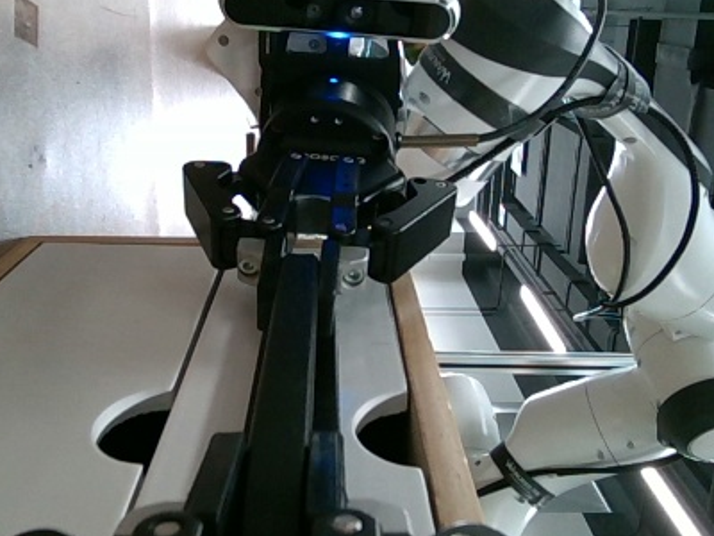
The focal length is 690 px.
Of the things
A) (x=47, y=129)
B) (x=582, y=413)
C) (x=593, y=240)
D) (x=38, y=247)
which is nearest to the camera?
(x=38, y=247)

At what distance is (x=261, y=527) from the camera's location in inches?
5.24

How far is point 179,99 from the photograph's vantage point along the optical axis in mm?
776

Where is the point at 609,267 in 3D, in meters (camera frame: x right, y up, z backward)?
(0.216, 0.002, -0.607)

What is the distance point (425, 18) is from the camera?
281 millimetres

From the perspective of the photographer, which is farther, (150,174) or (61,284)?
(150,174)

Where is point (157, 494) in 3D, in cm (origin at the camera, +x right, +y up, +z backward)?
(-5.5, -6.2, -19.2)

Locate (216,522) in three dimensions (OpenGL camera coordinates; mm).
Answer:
(-26, -47, -131)

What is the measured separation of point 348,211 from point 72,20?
0.908 feet

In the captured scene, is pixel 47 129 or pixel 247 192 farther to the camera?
pixel 47 129

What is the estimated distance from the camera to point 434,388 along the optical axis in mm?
245

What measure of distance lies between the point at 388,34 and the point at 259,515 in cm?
21.0

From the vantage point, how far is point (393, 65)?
30.6 cm

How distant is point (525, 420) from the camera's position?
0.887 metres

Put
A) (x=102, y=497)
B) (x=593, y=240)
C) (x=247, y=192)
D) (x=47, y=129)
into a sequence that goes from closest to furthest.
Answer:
(x=102, y=497) → (x=247, y=192) → (x=47, y=129) → (x=593, y=240)

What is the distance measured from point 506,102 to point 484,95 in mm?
15

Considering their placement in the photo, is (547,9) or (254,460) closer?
(254,460)

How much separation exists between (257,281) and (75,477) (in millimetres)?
96

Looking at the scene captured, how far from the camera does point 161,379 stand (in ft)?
0.811

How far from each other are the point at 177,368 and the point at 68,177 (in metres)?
0.236

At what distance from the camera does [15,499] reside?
0.189 metres

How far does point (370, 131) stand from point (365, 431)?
0.425 feet

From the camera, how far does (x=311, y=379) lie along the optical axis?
178 mm
